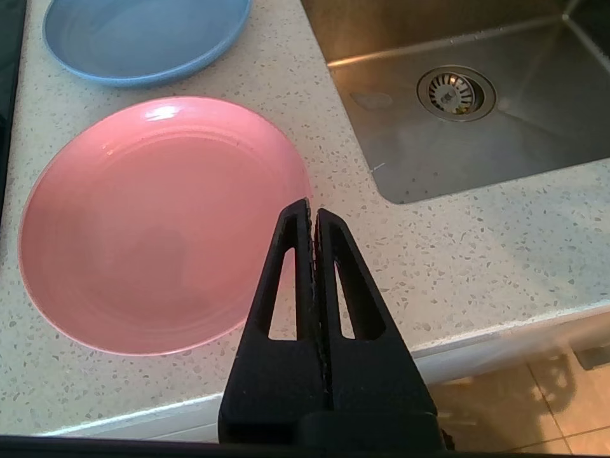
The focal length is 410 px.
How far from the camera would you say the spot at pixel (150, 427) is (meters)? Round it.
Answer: 0.25 meters.
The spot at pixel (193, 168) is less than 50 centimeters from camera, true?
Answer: Yes.
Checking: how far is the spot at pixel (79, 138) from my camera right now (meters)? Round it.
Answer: 0.31 meters.
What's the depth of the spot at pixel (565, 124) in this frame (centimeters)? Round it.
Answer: 62 centimeters.
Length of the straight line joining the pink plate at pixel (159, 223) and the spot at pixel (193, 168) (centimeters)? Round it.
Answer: 5 centimeters.
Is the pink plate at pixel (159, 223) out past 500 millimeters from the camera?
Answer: No.
